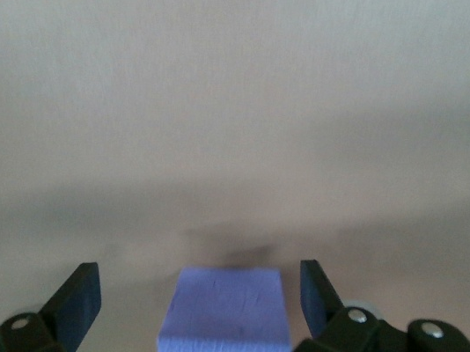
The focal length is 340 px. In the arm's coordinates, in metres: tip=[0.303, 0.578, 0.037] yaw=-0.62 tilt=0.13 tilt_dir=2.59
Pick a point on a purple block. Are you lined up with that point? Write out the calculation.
Purple block: pixel (224, 310)
Spot straight below the gripper: (215, 230)
Offset right in the image ≈ 0.011 m
Offset up in the image ≈ -0.019 m
Image right, in the arm's axes = (cos(yaw), sin(yaw)) = (cos(-0.62), sin(-0.62)) = (0.814, -0.581)
Image up, in the arm's axes = (-sin(yaw), cos(yaw)) = (0.581, 0.814)
Move = offset right * image right + offset up * image up = 0.011 * (0.814, -0.581) + (-0.019) * (0.581, 0.814) = (-0.002, -0.022) m
Goal = tip + move = (0.303, 0.578) + (-0.002, -0.022) = (0.301, 0.556) m
Distance to move = sqrt((-0.002)^2 + (-0.022)^2) = 0.022 m
Lined up (within 0.02 m)? 0.022 >= 0.02, so no
